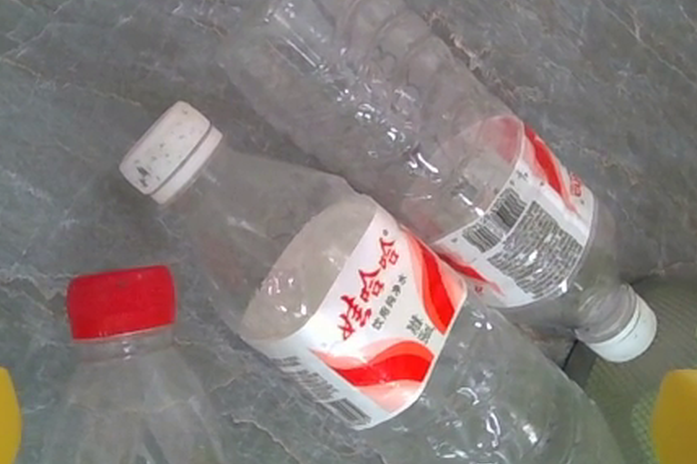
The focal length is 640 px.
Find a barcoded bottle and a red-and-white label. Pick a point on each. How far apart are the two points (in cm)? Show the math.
Barcoded bottle: at (354, 308), depth: about 20.3 cm
Red-and-white label: at (363, 355), depth: about 20.4 cm
Difference across the image: about 1.6 cm
Depth difference = 20.4 - 20.3 = 0.1 cm
Total distance = sqrt(difference across the image^2 + depth difference^2) = sqrt(1.6^2 + 0.1^2) = 1.6 cm
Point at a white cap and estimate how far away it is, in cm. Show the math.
Location: (165, 160)
Opposite edges: (137, 187), (206, 118)
Size in the image = sqrt((206 - 137)^2 + (187 - 118)^2) = 98 px
Physical size: about 3.1 cm
Depth = focal length * physical size / size in the image = 640 * 3.1 / 98 = 20.2 cm
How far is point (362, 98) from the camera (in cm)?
22.1
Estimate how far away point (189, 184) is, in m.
0.202
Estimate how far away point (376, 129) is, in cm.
22.6
